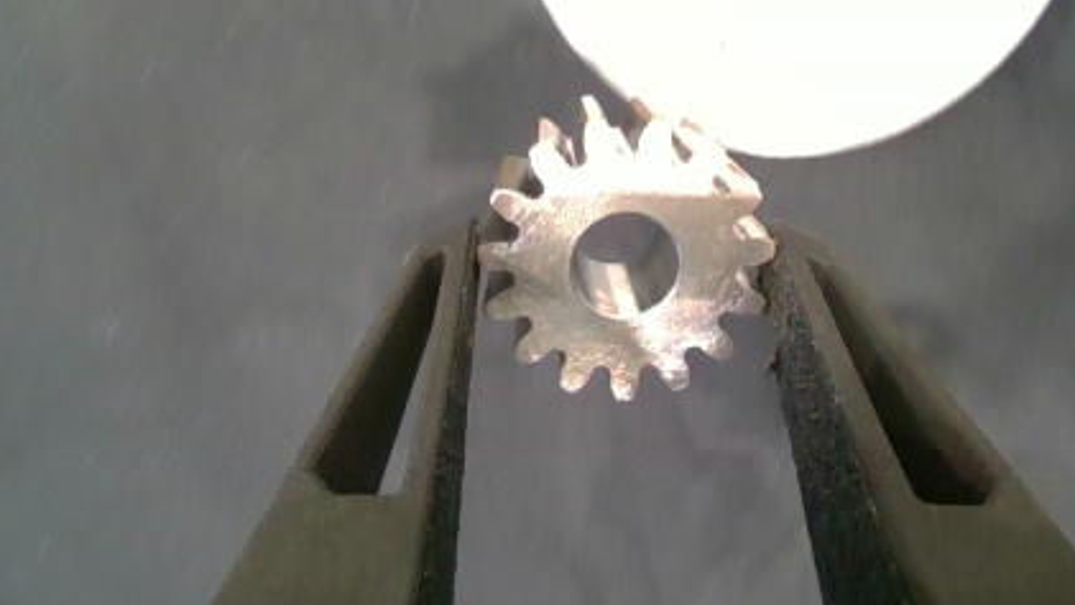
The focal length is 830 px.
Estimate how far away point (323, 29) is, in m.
0.196
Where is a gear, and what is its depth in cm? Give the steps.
Position in the image: (631, 310)
Edges: (602, 366), (655, 119)
Span in pixels = √((655 - 602)² + (366 - 119)²) = 253 px
Physical span ≈ 3.6 cm
Distance = focal length × physical span / span in pixels = 830 × 3.6 / 253 = 11.8 cm
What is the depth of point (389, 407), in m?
0.093
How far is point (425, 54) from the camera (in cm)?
19.9
